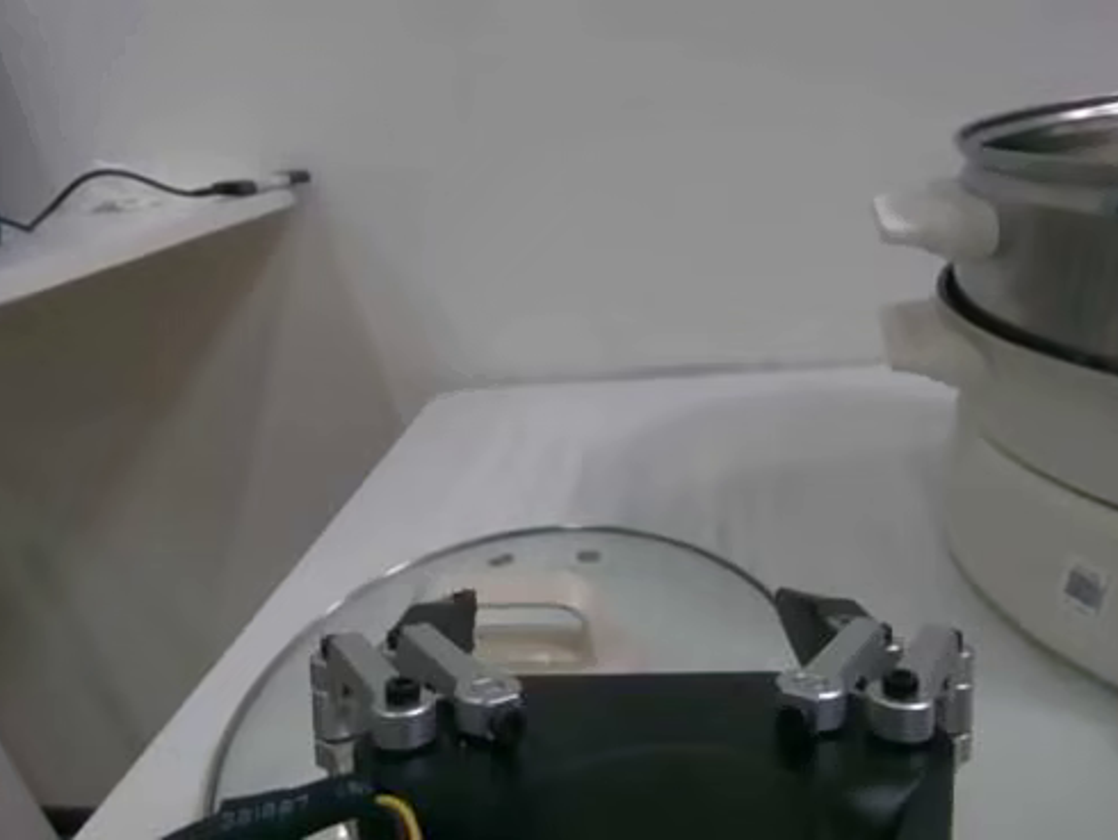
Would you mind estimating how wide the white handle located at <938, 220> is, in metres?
0.047

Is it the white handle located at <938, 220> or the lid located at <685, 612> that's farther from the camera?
lid

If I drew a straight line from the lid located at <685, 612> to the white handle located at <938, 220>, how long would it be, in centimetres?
22.5

